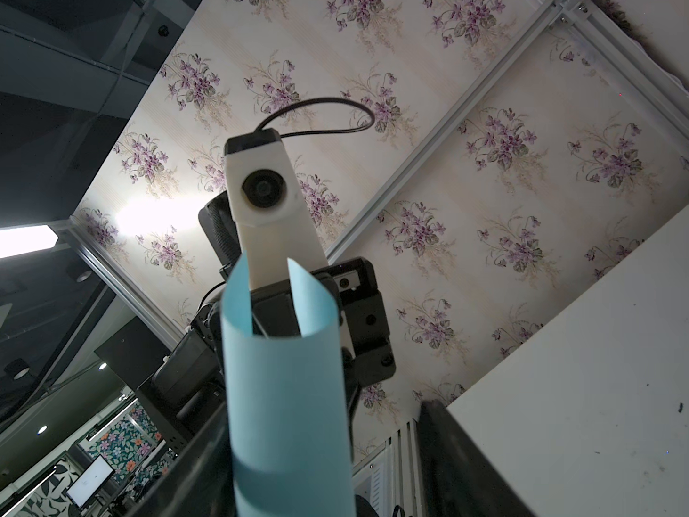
the pale blue paper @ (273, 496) offset left or right of the jaws (millimetres): left by 12
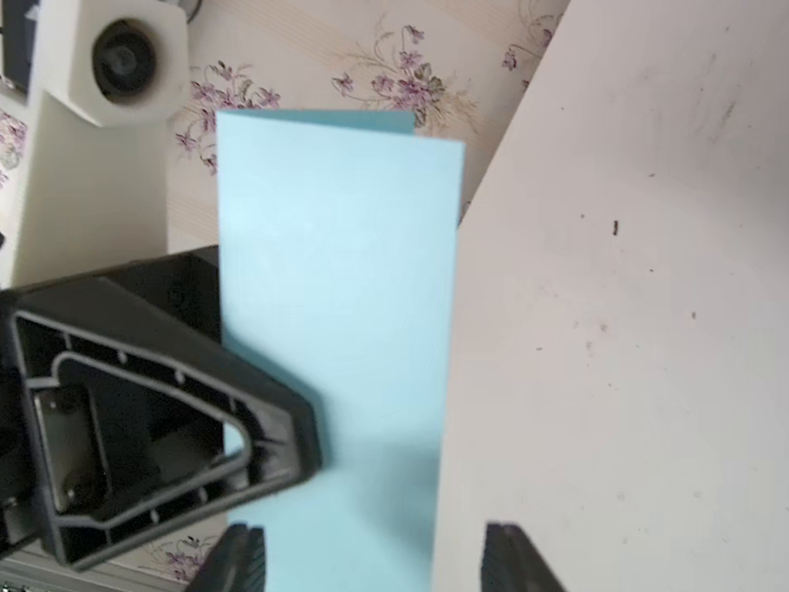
the bright blue paper @ (337, 199) offset left or right of the jaws (millimetres): left by 6
